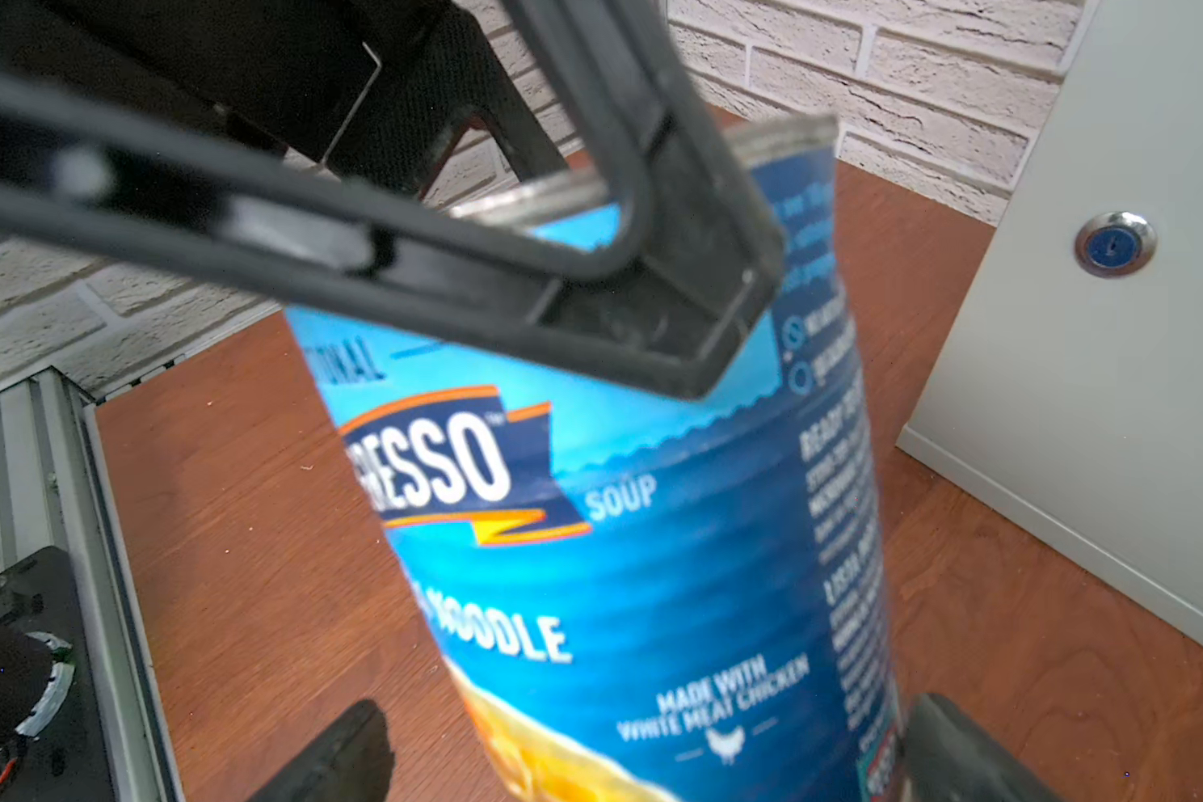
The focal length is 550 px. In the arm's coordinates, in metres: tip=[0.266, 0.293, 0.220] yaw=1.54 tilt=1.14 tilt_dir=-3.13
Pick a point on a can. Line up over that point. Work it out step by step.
Can: at (658, 582)
Going straight down, the gripper lands at: (638, 726)
Gap right in the picture ≈ 0.006 m
Gap up in the picture ≈ 0.005 m
Picture right, in the arm's axes = (cos(yaw), sin(yaw)) = (cos(1.54), sin(1.54)) = (0.031, 1.000)
Picture up, in the arm's axes = (-sin(yaw), cos(yaw)) = (-1.000, 0.031)
Move = gap right × picture right + gap up × picture up = 0.006 × (0.031, 1.000) + 0.005 × (-1.000, 0.031) = (-0.005, 0.006) m
Goal = tip + move = (0.266, 0.293) + (-0.005, 0.006) = (0.261, 0.299) m
Distance to move = √((-0.005)² + 0.006²) = 0.008 m
Lined up already (within 0.02 m)? 0.008 < 0.02, so yes
